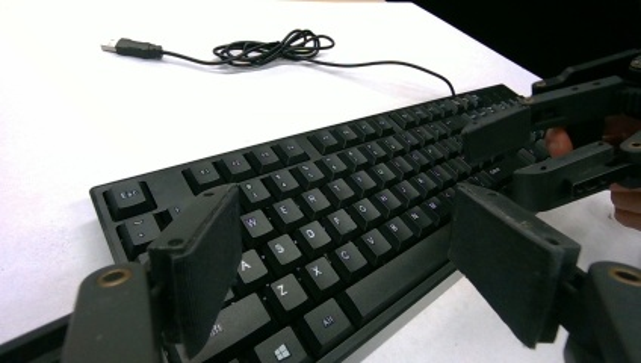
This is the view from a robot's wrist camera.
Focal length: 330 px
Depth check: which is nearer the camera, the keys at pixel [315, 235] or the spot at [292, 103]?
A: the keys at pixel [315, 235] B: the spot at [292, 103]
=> A
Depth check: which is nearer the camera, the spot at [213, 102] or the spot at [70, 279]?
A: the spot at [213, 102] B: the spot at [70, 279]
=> B
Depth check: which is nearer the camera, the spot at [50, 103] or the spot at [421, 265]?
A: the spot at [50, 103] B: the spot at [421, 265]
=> B
